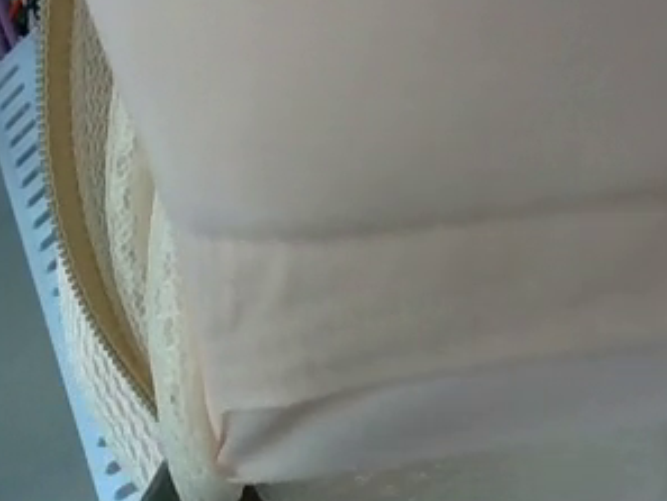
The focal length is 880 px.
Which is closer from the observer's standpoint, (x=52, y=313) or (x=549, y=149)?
(x=549, y=149)

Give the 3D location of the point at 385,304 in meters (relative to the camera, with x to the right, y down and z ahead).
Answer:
(0.007, 0.007, 0.118)

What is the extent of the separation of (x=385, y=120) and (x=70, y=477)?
24.5 centimetres

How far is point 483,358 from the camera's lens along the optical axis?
0.118 metres

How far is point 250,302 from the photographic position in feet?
0.388

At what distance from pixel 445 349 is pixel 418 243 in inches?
0.57

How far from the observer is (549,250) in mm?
119

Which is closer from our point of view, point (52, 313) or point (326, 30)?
point (326, 30)

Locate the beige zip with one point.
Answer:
(66, 185)

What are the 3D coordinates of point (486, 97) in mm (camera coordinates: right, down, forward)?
(19, -19, 117)

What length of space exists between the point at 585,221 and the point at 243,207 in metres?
0.045

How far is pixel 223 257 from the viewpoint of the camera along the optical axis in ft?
0.395

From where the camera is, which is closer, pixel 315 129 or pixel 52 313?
pixel 315 129

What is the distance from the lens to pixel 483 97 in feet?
0.384

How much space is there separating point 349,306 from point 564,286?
0.028 metres

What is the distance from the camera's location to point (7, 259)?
359 mm

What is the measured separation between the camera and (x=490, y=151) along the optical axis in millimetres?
118

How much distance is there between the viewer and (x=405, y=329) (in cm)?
11.7
